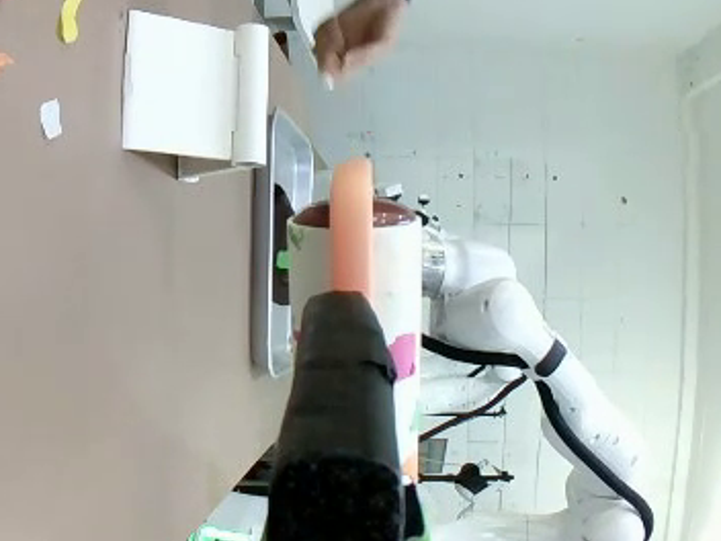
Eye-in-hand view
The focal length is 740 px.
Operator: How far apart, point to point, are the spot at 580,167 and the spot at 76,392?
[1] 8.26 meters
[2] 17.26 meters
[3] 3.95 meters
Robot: 3
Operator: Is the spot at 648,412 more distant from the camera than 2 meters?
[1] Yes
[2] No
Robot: 1
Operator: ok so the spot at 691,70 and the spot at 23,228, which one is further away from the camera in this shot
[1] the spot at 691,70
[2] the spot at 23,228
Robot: 1
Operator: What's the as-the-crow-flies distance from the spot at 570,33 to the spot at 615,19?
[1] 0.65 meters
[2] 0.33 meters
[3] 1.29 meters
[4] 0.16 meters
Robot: 2
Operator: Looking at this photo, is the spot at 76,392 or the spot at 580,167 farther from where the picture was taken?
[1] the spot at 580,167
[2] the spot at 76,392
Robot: 1
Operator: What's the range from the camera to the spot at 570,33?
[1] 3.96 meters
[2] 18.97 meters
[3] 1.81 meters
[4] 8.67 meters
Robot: 1
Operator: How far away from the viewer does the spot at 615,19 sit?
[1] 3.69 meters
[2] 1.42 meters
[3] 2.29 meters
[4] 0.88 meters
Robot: 1
